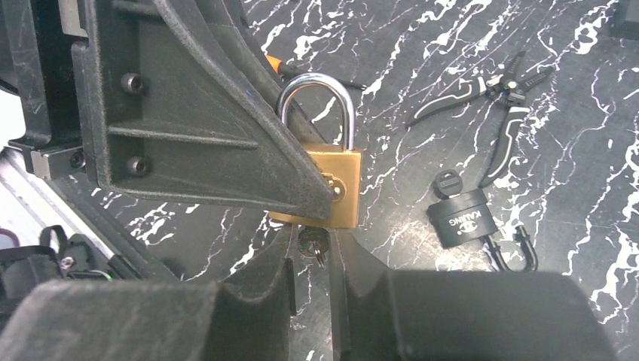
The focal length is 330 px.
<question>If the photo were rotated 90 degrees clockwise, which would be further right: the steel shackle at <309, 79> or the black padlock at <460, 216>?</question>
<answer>the steel shackle</answer>
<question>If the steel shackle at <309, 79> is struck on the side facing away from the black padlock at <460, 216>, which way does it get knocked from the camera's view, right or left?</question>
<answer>right</answer>
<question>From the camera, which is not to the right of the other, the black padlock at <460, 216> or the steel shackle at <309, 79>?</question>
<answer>the steel shackle</answer>
